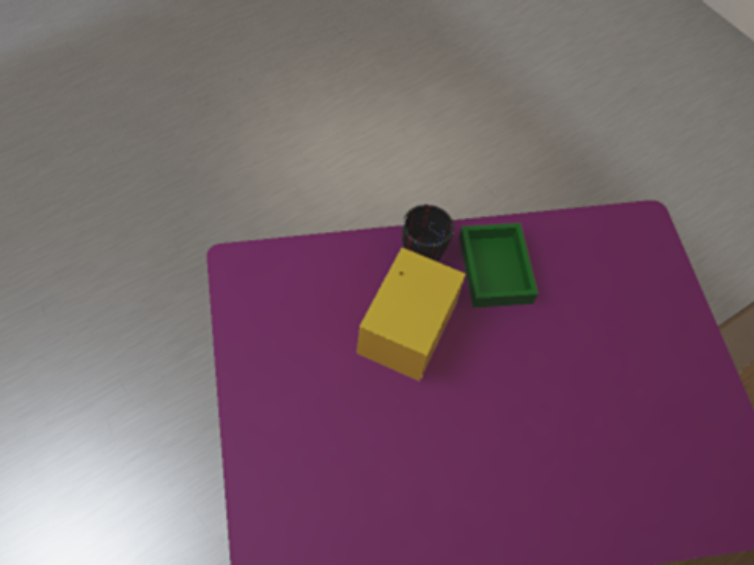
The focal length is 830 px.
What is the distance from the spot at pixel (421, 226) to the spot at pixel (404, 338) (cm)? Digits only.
18.3
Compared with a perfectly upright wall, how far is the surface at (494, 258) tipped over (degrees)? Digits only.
90
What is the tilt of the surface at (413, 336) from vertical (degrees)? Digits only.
90
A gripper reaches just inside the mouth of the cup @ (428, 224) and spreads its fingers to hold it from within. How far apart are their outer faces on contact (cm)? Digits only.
5.3
